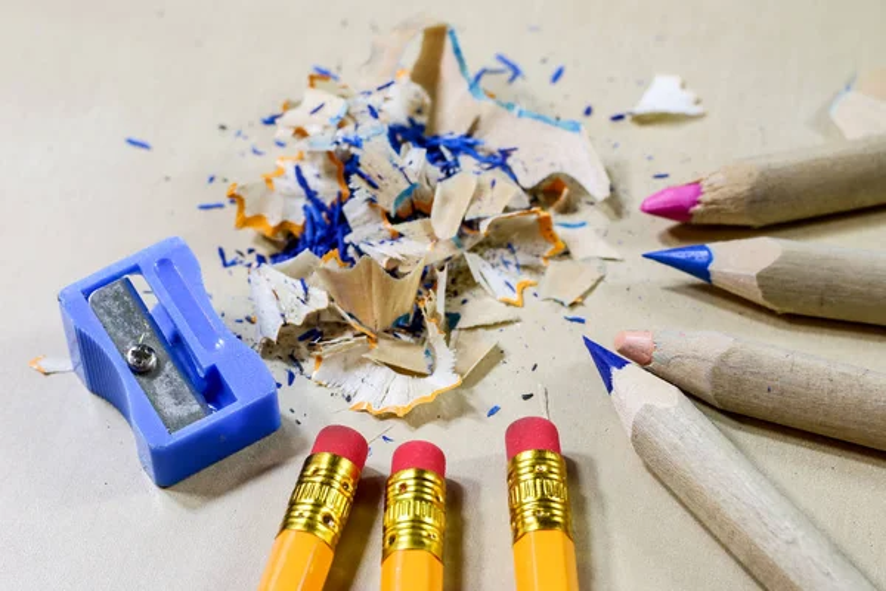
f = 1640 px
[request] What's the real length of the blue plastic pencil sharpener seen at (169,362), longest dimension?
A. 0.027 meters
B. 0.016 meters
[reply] A
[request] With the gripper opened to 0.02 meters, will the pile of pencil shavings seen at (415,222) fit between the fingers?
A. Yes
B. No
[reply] B
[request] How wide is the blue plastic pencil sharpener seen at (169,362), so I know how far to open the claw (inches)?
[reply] 0.6 inches.
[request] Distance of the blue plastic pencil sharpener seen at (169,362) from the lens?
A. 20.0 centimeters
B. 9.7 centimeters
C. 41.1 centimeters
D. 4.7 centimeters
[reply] A
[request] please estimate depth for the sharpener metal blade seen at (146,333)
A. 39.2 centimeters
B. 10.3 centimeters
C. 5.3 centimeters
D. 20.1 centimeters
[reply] D
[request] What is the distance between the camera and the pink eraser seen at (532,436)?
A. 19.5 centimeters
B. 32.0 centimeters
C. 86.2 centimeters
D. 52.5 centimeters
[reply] A
